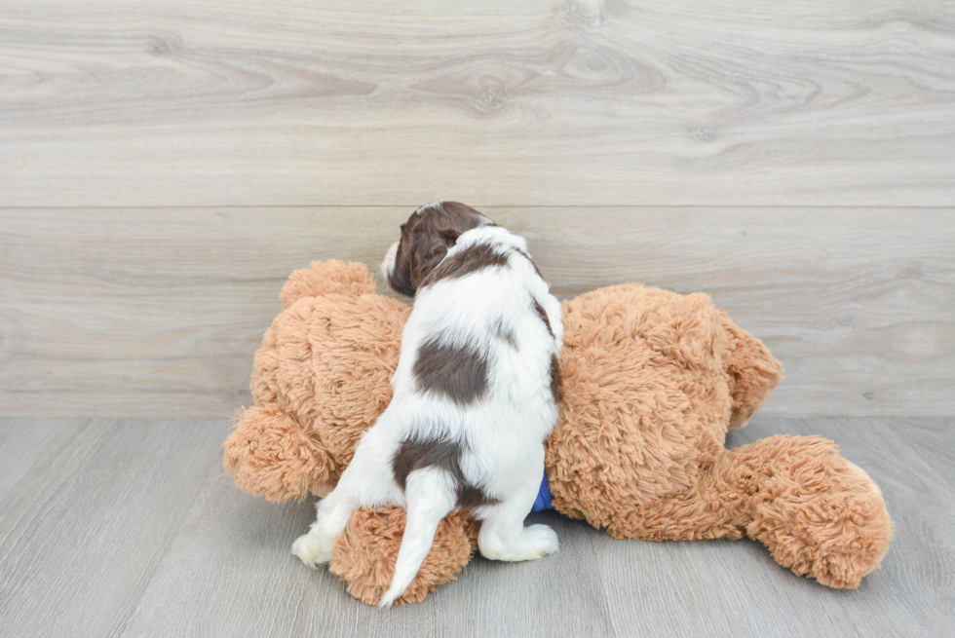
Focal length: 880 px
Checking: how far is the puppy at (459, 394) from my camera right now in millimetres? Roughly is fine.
593
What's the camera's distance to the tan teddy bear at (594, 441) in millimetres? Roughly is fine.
665
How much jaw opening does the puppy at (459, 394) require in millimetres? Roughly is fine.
117
